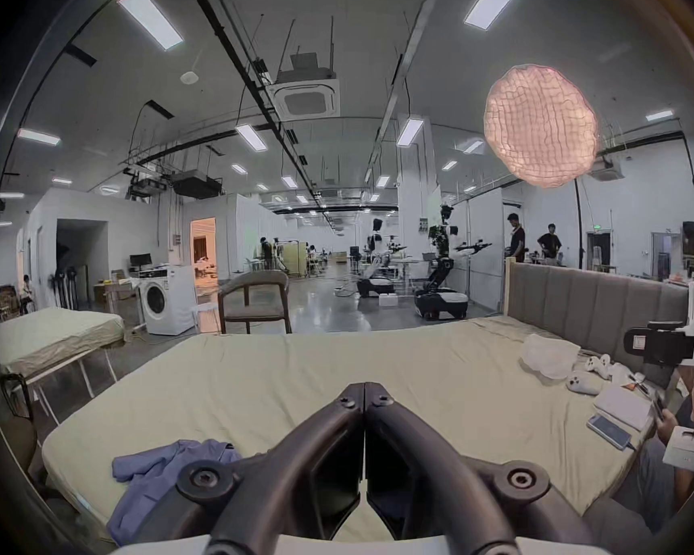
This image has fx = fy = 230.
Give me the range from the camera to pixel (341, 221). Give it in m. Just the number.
8.180
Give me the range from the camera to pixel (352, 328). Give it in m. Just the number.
2.767
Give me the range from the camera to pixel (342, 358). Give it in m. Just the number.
0.898
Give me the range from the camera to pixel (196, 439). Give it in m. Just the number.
0.395
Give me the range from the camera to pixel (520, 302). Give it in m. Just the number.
1.107
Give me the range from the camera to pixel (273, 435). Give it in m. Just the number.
0.455
